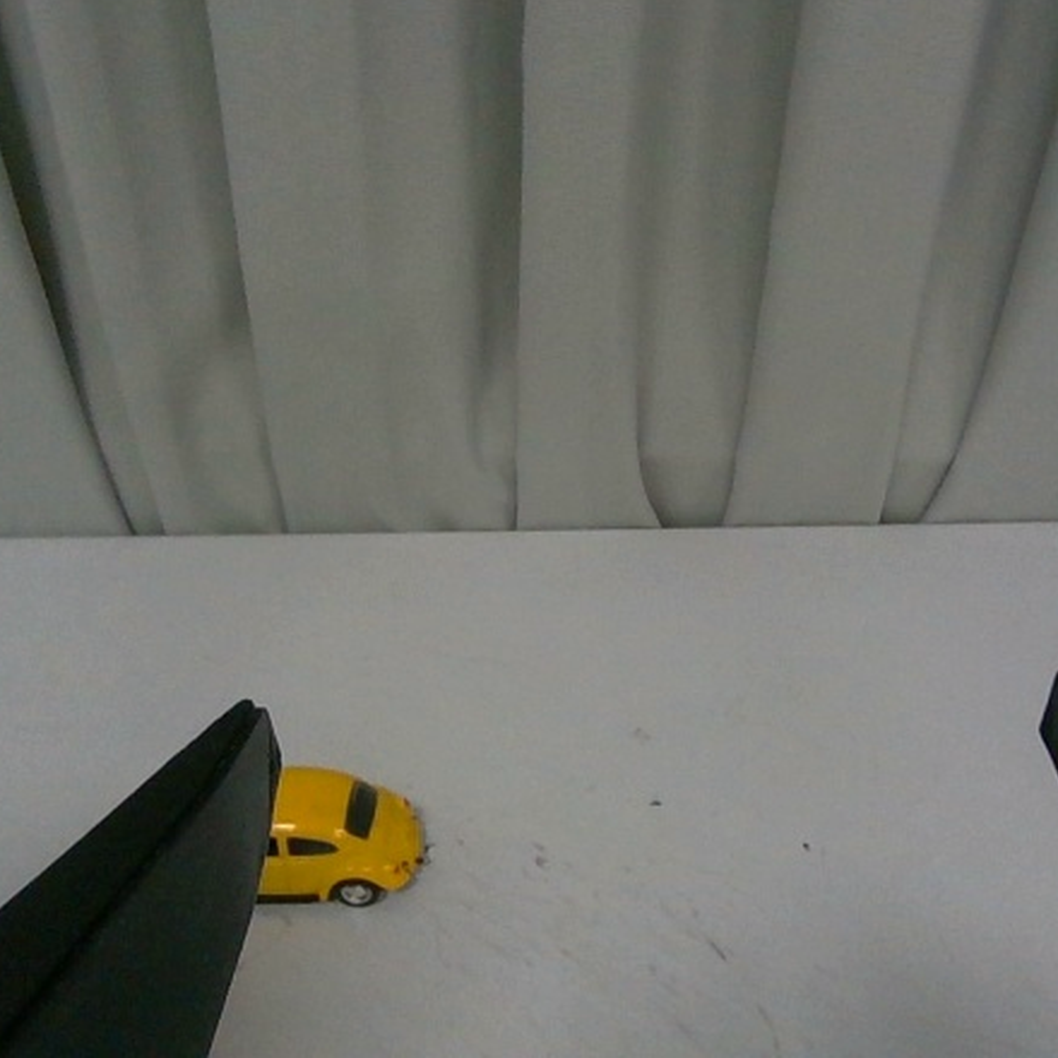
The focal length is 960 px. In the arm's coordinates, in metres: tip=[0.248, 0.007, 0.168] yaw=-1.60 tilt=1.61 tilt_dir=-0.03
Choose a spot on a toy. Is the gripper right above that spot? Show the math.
Toy: pixel (345, 840)
Spot straight below the gripper: below the picture
Offset right in the picture ≈ -0.083 m
Offset up in the picture ≈ 0.165 m
Picture right, in the arm's axes = (cos(yaw), sin(yaw)) = (cos(-1.60), sin(-1.60)) = (-0.029, -1.000)
Picture up, in the arm's axes = (-sin(yaw), cos(yaw)) = (1.000, -0.029)
Move = offset right · picture right + offset up · picture up = -0.083 · (-0.029, -1.000) + 0.165 · (1.000, -0.029) = (0.167, 0.078) m
New position = tip + move = (0.248, 0.007) + (0.167, 0.078) = (0.415, 0.085) m
Length of the move = √(0.167² + 0.078²) = 0.184 m
Lined up (within 0.02 m)? 0.184 ≥ 0.02, so no
